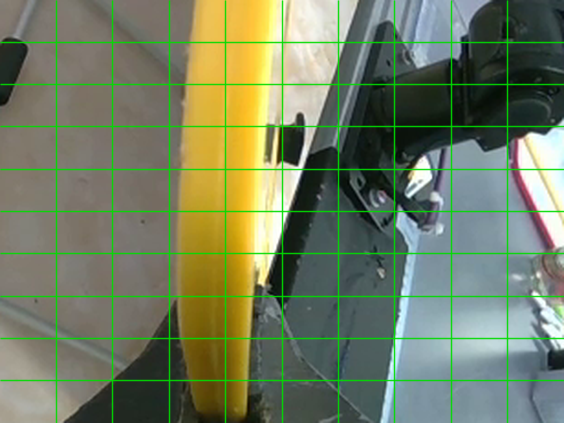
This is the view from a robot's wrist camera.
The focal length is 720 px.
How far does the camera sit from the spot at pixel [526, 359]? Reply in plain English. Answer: It's roughly 0.771 metres from the lens.
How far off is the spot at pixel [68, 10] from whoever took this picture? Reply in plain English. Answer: About 0.302 metres.
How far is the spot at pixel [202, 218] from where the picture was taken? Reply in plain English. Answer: About 0.070 metres from the camera.
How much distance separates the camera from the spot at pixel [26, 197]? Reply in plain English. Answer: 0.263 metres from the camera.
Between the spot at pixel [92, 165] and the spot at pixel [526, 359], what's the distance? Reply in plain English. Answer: About 0.608 metres apart.
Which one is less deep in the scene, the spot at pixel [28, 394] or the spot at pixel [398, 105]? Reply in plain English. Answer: I'd say the spot at pixel [28, 394].
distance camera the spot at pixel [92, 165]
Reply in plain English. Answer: It's roughly 0.295 metres from the lens.
